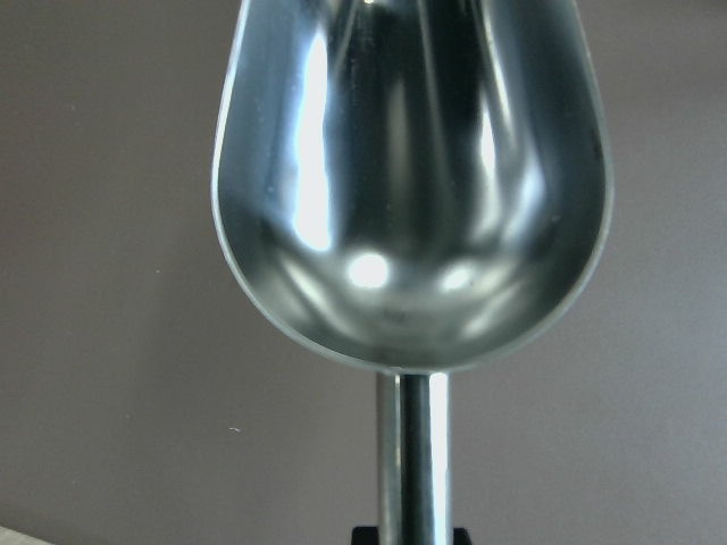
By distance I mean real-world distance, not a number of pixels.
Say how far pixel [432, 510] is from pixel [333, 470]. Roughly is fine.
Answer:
Estimated: 20 centimetres.
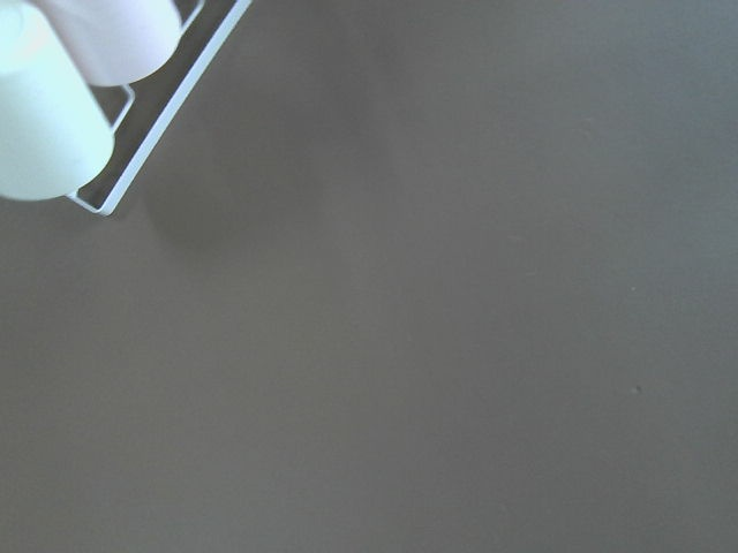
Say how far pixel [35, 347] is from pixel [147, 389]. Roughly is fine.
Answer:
Estimated: 8 centimetres.
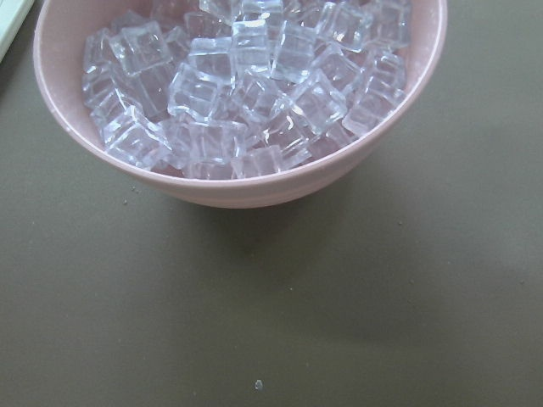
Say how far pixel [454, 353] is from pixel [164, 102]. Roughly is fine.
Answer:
Estimated: 21 centimetres.
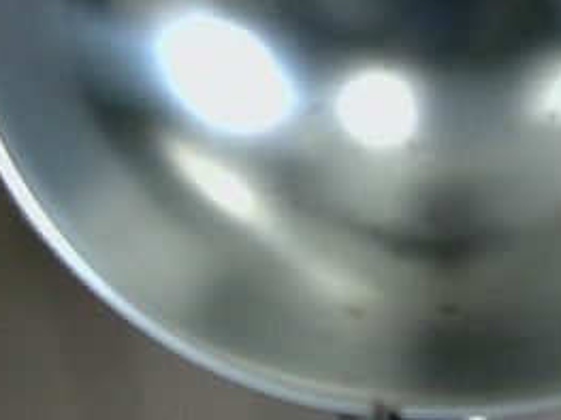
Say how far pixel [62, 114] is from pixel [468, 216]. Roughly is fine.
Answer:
Estimated: 5 centimetres.
